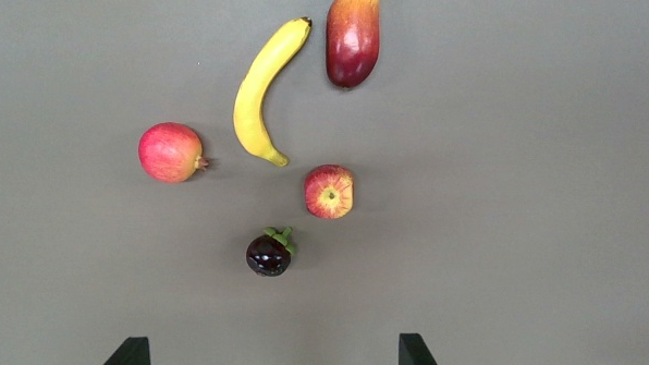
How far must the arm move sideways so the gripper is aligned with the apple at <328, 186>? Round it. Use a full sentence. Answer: In the left-right direction, the apple at <328, 186> is displaced from the claw by 4 centimetres to the right.
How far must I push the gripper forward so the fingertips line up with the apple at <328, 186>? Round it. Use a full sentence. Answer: The forward offset of the apple at <328, 186> from the gripper's fingertips along the gripper's pointing direction is 37 centimetres.
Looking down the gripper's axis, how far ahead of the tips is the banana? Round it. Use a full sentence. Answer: The gripper's remaining advance to be level with the banana is 36 centimetres.
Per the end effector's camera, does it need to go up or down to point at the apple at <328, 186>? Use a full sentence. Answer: Per the wrist feed, pointing the jaws at the apple at <328, 186> needs a move up.
